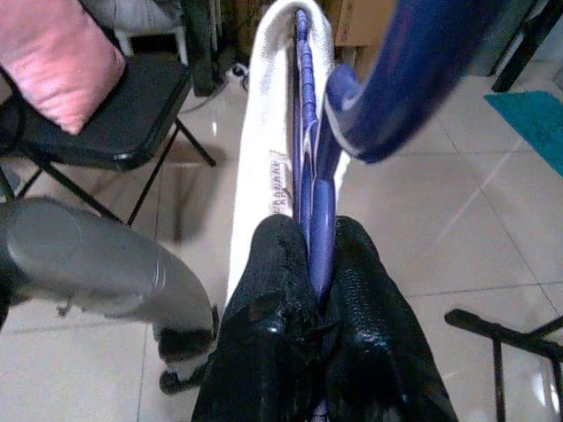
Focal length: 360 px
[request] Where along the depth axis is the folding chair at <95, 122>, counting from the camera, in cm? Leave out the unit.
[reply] 80.8
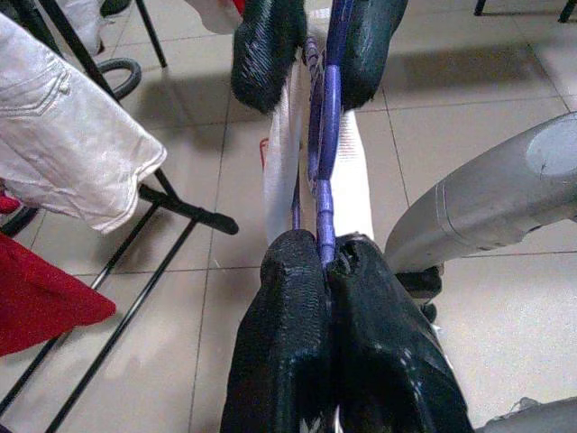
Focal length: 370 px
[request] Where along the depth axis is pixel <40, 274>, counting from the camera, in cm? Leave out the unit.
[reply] 57.2
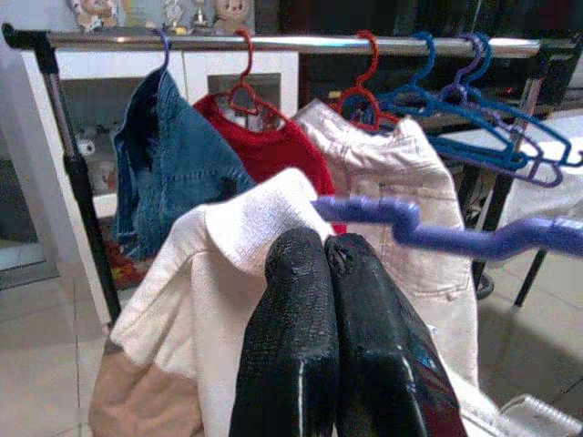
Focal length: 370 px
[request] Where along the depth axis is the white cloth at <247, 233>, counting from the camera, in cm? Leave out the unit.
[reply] 10.7
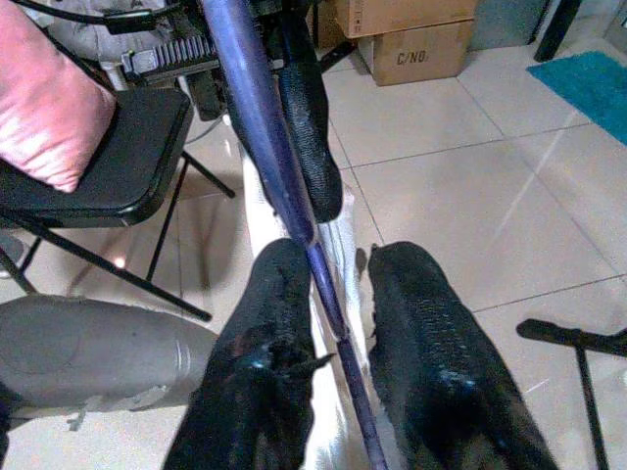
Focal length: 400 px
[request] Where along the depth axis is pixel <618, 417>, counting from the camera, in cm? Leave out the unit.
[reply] 82.4
